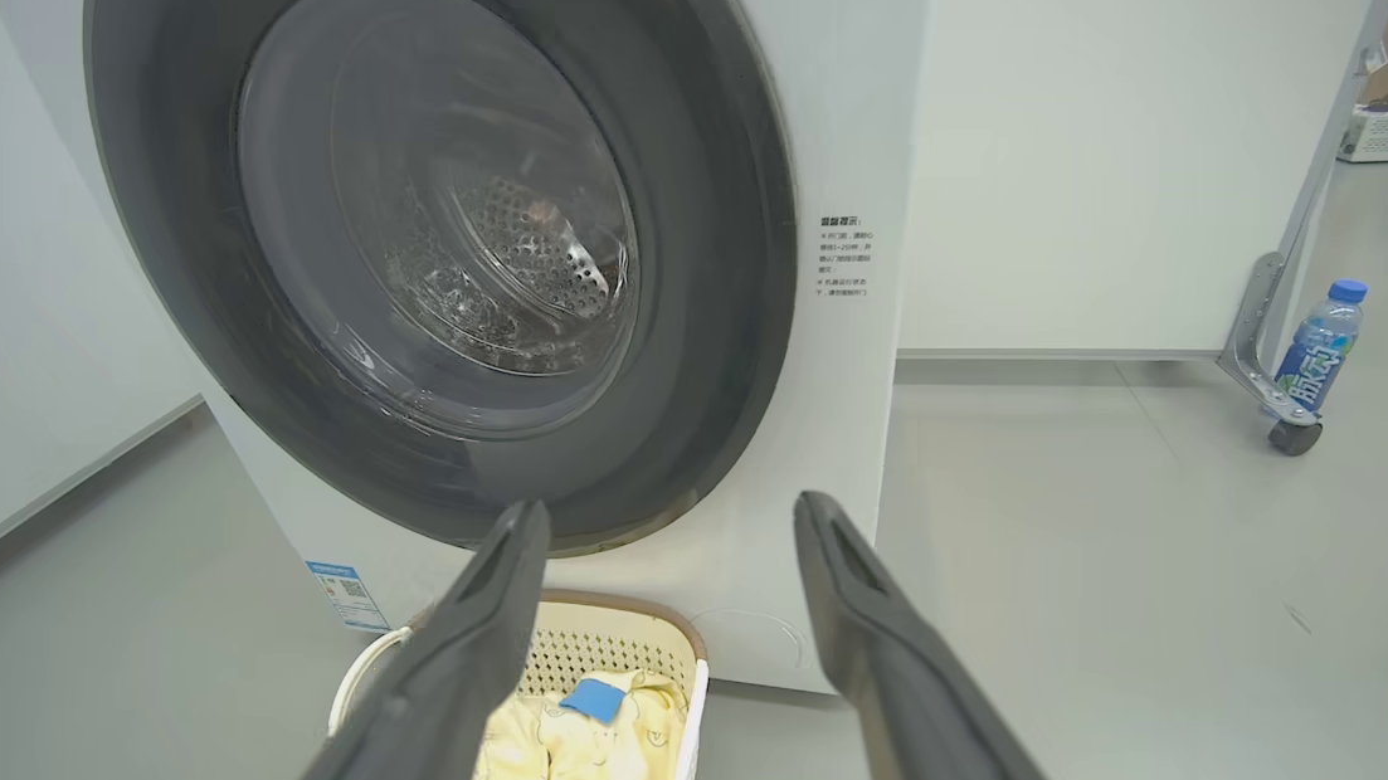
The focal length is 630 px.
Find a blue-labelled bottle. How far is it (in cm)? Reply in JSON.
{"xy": [1326, 334], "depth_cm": 82.2}
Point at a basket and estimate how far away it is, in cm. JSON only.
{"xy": [600, 633], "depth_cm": 57.3}
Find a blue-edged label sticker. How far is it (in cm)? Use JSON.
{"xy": [337, 576], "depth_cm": 65.5}
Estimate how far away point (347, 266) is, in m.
0.468
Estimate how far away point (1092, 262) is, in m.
0.899
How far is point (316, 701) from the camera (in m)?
0.663
